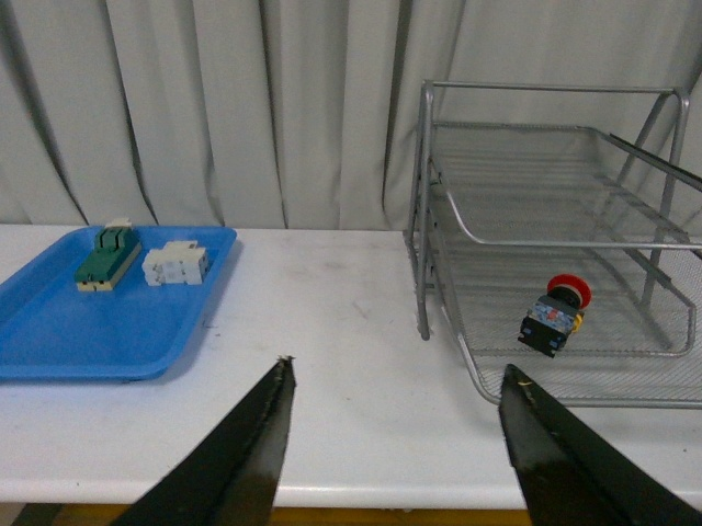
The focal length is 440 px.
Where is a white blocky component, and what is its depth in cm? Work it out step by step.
Location: (176, 264)
Endpoints: (142, 263), (207, 261)
Span in the image = √((207 - 142)² + (263 - 261)²) = 65 px
Physical span ≈ 8.4 cm
Depth = focal length × physical span / span in the image = 440 × 8.4 / 65 = 56.9 cm
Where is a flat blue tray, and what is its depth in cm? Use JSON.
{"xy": [66, 329], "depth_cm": 52.0}
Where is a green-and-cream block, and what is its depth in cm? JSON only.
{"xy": [106, 259], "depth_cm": 60.6}
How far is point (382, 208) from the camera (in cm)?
70.9
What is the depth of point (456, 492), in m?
0.351
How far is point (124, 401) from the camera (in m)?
0.421
